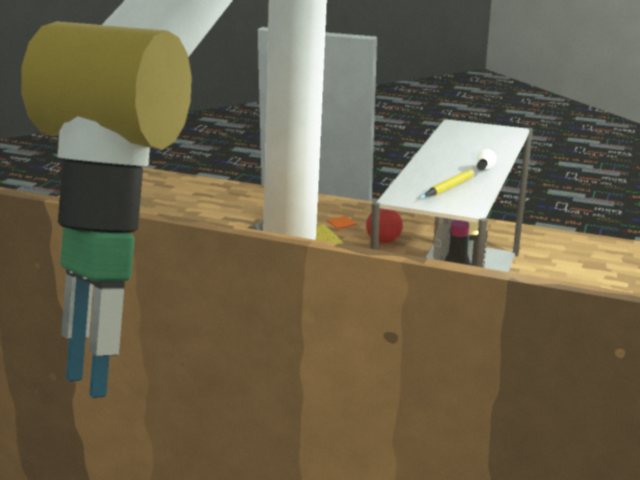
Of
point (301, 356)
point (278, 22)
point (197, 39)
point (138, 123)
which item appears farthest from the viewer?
point (278, 22)

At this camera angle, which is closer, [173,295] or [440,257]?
[173,295]

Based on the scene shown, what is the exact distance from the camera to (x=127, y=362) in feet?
3.965

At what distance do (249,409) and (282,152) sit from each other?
0.362 metres

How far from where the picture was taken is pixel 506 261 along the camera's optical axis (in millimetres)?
1810

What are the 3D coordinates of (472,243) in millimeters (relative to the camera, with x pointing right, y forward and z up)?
(295, 1686, -7)

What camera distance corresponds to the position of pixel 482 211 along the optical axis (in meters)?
1.359

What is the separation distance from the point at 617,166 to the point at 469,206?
312.9 cm

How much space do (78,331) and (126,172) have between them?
6.68 inches

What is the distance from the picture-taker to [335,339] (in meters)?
1.066

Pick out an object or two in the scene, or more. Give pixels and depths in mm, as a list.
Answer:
- bulb (485, 159): 1502 mm
- tile (341, 222): 1995 mm

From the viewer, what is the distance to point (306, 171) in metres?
1.256

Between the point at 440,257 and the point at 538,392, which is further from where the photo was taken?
the point at 440,257

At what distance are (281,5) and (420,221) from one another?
919mm

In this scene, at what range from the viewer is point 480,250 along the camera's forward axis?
1348 mm

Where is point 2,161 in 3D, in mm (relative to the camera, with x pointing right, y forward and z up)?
(-1554, 4265, 384)

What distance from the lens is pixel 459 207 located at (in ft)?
4.503

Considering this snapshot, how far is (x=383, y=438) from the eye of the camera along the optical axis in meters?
1.101
